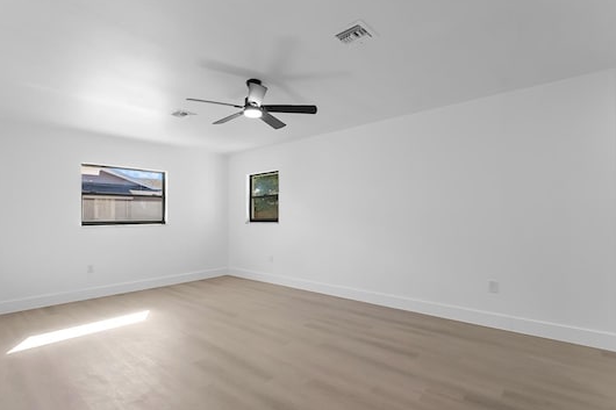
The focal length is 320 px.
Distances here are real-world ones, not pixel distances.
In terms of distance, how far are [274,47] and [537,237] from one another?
10.4 ft

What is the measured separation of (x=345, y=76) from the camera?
10.1ft

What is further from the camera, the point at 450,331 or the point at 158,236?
the point at 158,236

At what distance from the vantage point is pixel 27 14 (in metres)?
2.02

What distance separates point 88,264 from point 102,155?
168cm

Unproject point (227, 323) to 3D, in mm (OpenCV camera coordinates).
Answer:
(-928, 1352, 3561)

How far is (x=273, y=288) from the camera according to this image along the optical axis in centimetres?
533

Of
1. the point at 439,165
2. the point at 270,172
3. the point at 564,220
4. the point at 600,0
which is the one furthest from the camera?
the point at 270,172

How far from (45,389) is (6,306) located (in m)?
2.63

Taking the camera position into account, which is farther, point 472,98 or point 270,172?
point 270,172

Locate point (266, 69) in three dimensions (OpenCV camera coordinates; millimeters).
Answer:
(-375, -1203, 2857)

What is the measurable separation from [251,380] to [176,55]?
2.61 metres

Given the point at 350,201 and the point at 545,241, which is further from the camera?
the point at 350,201

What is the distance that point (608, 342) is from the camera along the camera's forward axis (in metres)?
3.02

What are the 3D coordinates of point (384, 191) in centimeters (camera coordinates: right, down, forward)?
(104, -19, 449)

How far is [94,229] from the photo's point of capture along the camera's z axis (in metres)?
4.73

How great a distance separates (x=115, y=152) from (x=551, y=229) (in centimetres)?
585

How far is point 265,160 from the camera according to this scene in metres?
6.02

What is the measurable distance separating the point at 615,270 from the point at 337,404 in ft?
9.39

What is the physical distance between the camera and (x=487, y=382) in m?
2.37

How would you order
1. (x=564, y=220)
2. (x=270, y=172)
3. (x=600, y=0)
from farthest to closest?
(x=270, y=172) → (x=564, y=220) → (x=600, y=0)

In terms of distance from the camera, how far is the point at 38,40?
2.29 metres

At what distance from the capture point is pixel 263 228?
603cm
